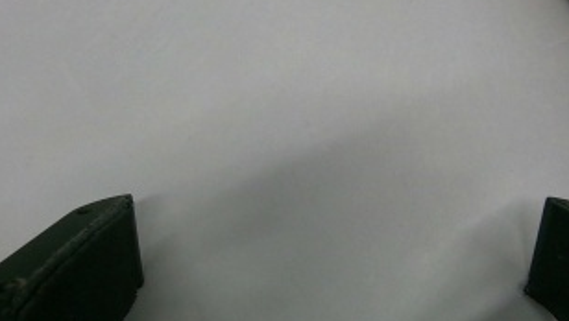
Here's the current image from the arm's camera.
Which of the two, point (466, 205) or point (568, 8), is further from the camera? -> Of point (466, 205) and point (568, 8), the one with the larger depth is point (568, 8).
Can you tell if point (556, 172) is closer to the camera than point (346, 54)? -> Yes
If you stretched a string from point (231, 122) straight to point (466, 205), how long would it be? Round it. -> The actual distance between point (231, 122) and point (466, 205) is close to 7 cm.
distance from camera to point (231, 122)? Round it. -> As far as I can tell, point (231, 122) is 12 cm from the camera.
